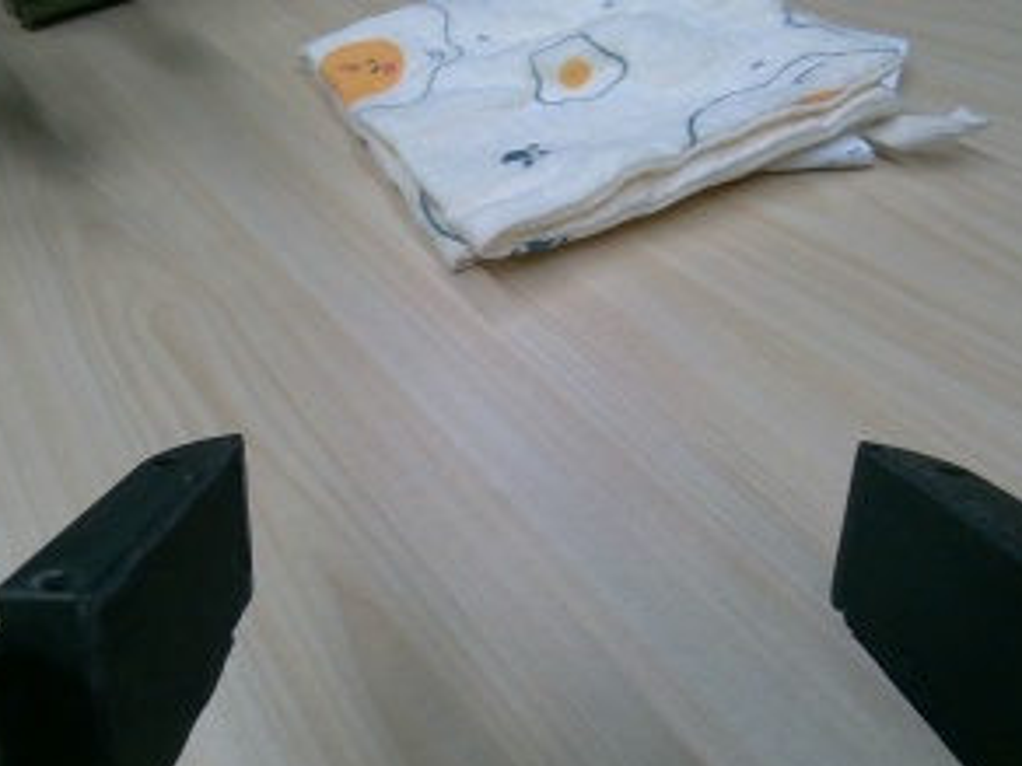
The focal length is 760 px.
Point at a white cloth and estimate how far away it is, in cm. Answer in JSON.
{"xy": [547, 113], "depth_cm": 23.5}
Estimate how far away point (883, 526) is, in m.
0.091
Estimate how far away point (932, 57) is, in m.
0.264
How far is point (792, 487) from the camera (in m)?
0.161
